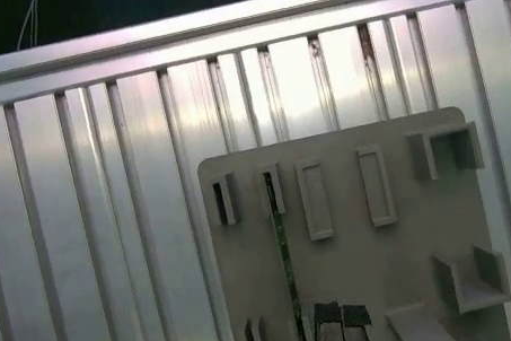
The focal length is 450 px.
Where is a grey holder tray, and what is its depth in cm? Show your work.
Pixel: (380, 210)
Edge pixels: (225, 290), (488, 235)
Apparent span = sqrt((488 - 225)**2 + (290 - 235)**2) = 269 px
Physical span ~ 20.3 cm
Distance from the camera = focal length * physical span / apparent span = 450 * 20.3 / 269 = 34.0 cm
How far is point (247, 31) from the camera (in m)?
0.345
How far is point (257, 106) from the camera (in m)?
0.345
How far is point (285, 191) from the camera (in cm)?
33.3
